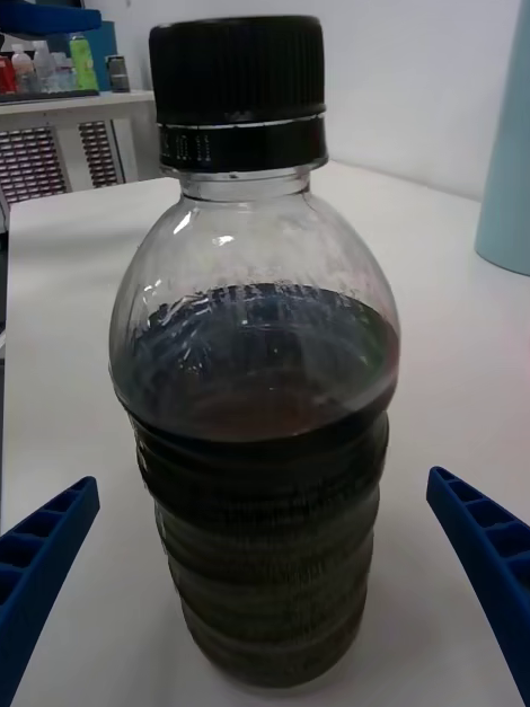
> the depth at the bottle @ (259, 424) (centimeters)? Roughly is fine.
8 centimeters
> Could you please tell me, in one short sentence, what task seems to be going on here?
The gripper seems to be lining up to grasp a bottle.
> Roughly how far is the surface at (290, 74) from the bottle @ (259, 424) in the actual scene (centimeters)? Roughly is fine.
6 centimeters
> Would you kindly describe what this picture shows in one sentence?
A clear plastic bottle with a black cap, partly filled with dark liquid, stands on a white surface between two blue gripper fingers, with more drink containers in the background.
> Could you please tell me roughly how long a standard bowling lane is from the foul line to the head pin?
About 18 metres (60 feet).
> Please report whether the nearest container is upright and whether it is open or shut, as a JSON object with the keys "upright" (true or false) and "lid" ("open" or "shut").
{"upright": true, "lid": "shut"}
